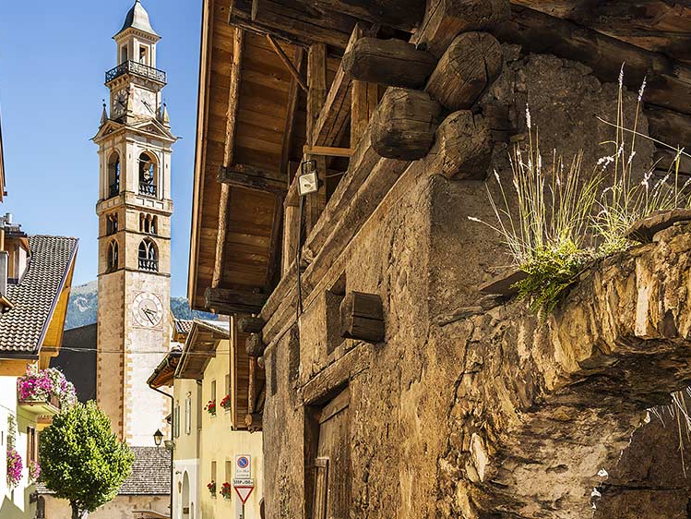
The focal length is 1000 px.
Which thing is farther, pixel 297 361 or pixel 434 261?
pixel 297 361

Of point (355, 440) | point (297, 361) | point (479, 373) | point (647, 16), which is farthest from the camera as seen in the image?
point (297, 361)

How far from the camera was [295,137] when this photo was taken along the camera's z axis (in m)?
9.98

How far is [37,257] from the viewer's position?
25936 mm

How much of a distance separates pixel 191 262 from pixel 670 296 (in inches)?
404

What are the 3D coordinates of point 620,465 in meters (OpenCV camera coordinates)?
(1.37, 1.03, 5.02)

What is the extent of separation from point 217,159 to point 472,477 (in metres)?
7.17

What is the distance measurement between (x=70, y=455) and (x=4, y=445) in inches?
385

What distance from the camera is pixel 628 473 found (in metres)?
5.01

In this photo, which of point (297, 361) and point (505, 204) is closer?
point (505, 204)

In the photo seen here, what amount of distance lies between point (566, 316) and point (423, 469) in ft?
5.36

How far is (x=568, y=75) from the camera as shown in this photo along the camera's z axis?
4969mm

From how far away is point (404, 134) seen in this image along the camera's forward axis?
497 centimetres

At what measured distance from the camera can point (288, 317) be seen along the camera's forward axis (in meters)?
9.74

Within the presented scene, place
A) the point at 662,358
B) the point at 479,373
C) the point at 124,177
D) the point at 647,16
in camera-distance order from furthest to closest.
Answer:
the point at 124,177 → the point at 647,16 → the point at 479,373 → the point at 662,358

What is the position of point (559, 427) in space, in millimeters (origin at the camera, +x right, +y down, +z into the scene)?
(813, 637, 3834)

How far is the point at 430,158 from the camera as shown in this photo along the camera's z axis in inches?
199

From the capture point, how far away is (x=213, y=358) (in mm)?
20266

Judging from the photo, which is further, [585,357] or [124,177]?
[124,177]

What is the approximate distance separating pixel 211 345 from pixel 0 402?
168 inches

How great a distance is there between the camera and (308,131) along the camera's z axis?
324 inches

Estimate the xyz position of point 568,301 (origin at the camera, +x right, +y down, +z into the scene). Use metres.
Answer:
(0.78, 0.15, 3.53)

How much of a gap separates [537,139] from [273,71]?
500 cm
